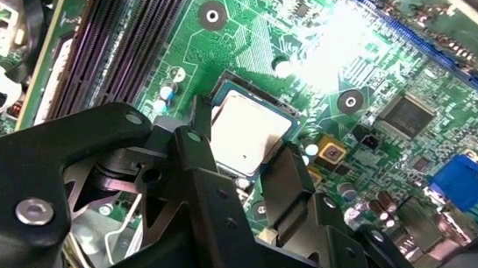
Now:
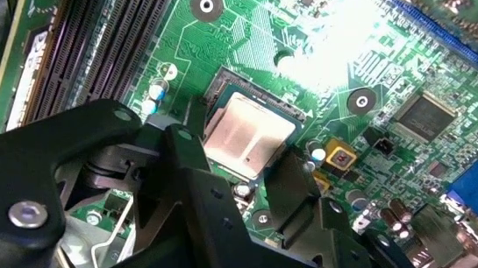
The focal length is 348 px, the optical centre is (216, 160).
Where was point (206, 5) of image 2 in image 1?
[212, 16]
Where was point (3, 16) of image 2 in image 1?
[39, 25]
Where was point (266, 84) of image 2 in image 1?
[264, 86]
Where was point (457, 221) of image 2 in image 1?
[439, 211]
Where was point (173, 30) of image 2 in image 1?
[182, 37]
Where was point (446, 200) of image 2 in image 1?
[429, 192]
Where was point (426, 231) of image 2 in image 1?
[411, 221]
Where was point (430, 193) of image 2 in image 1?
[414, 185]
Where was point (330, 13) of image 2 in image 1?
[321, 23]
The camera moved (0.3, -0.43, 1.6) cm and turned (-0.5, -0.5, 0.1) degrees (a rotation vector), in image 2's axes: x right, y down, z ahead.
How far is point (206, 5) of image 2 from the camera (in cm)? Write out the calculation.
In image 1: (212, 16)
Lens distortion: small
Without the rotation = (212, 16) rotated by (0.5, 0.5, -0.1) degrees = (215, 12)
Shift in x = 215 - 206 = 9 px, too small to triangulate
Depth by eye ≈ 12.7 cm
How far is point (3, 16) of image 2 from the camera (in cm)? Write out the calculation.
In image 1: (39, 25)
Lens distortion: small
Without the rotation = (39, 25) rotated by (0.5, 0.5, -0.1) degrees = (42, 22)
Shift in x = 42 - 3 = 39 px
Pixels from centre = 42 - 216 = -174 px
Depth = (focal length × move right - pixels from centre × move ahead) / shift = (348 × 0.3 - (-174) × 1.6) / 39 = (104.4 - (-278.4)) / 39 = 382.8 / 39 = 9.8 cm
